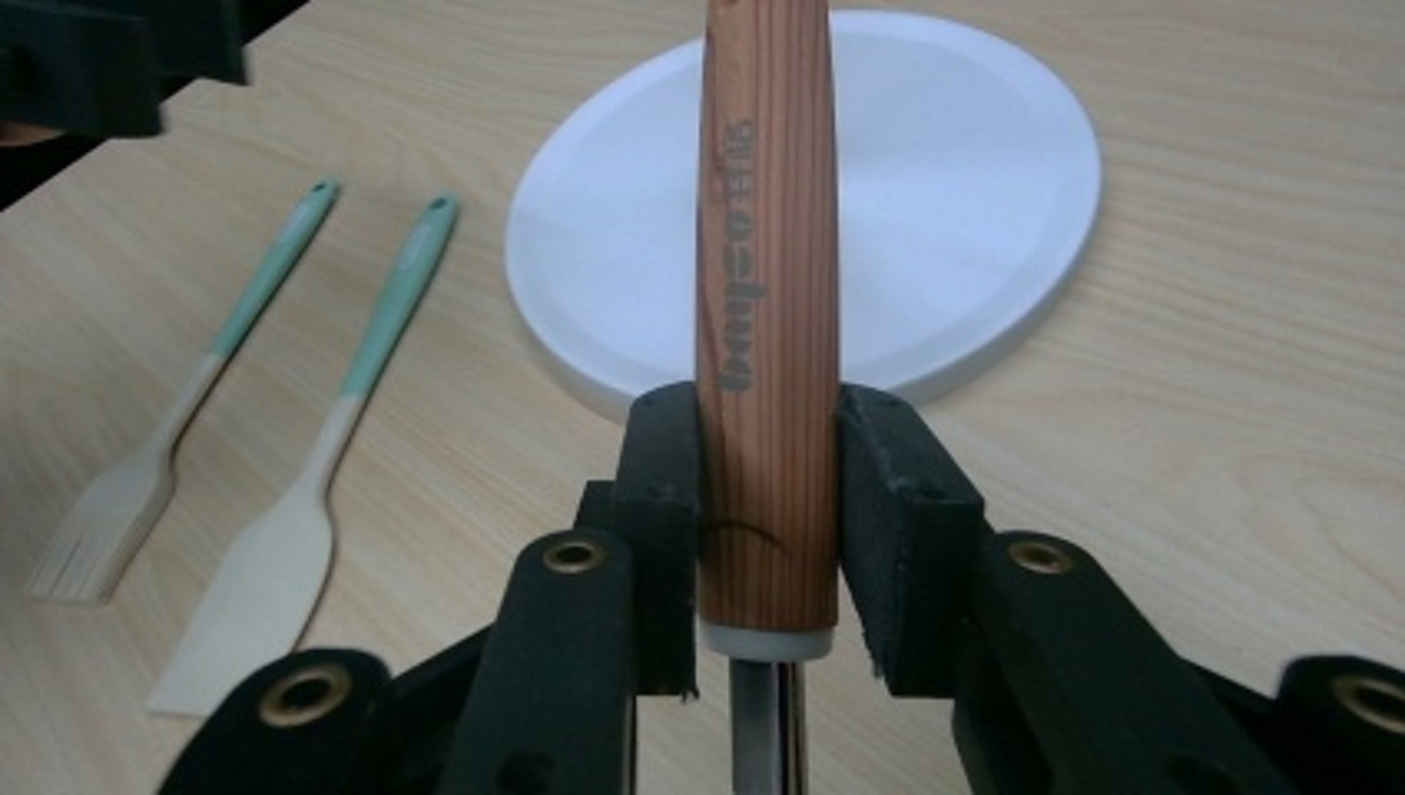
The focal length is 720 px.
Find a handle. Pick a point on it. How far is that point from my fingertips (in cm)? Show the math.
Where the fingertips would meet: at (758, 439), depth ≈ 11.2 cm
Handle: at (763, 250), depth ≈ 8.8 cm
Ahead = object depth − fingertip depth = 8.8 − 11.2 = -2.4 cm
Right of the fingertips ≈ -0.1 cm
Down from the fingertips ≈ -2.4 cm
Total distance = √(ahead² + right² + down²) = √((-2.4)² + (-0.1)² + (-2.4)²) = 3.4 cm
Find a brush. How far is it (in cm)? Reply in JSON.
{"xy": [137, 491], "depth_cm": 24.6}
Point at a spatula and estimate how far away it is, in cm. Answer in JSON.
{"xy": [313, 511], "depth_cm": 23.0}
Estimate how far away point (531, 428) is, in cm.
23.3
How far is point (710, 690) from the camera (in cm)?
17.5
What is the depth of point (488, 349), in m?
0.257
